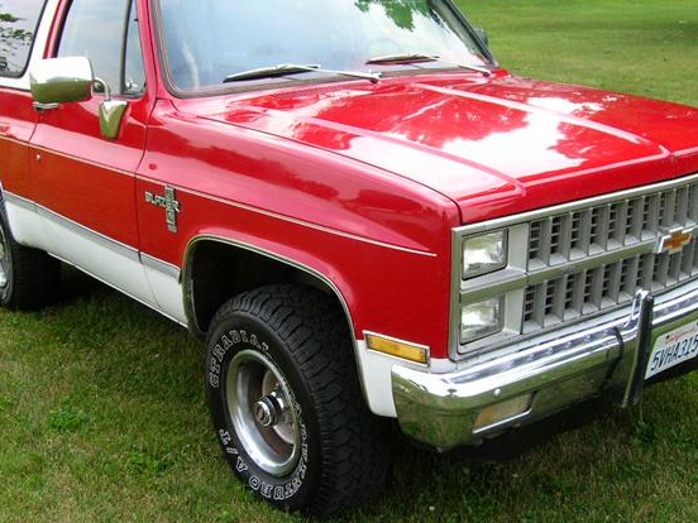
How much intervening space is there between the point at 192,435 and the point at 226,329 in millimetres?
851

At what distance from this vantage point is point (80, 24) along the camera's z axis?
169 inches

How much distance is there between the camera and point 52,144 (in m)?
4.28

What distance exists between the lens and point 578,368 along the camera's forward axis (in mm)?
2733

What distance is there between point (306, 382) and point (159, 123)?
1.26 metres

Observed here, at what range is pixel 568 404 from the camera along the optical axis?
2843mm

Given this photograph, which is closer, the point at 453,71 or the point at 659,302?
the point at 659,302

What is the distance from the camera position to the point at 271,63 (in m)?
3.79

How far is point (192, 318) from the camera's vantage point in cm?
356

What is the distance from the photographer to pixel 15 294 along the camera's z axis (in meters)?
5.31

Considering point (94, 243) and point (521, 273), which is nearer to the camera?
point (521, 273)

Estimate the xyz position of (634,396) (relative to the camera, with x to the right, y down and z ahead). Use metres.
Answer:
(0.94, 0.44, 2.93)

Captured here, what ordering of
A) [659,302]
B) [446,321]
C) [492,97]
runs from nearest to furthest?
[446,321] → [659,302] → [492,97]

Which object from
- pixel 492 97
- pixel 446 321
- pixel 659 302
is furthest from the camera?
pixel 492 97

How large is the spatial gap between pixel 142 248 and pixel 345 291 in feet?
4.31

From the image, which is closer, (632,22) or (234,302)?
(234,302)

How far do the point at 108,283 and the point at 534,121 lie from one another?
2179 millimetres

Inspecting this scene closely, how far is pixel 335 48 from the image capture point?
3.96 m

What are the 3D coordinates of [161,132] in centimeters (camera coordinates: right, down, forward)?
(-74, -51, 351)

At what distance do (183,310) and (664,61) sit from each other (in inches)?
648

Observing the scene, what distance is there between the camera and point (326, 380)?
2.97m

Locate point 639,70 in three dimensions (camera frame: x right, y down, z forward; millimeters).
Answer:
(5435, -3587, 16518)

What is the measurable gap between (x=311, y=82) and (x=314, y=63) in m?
0.13
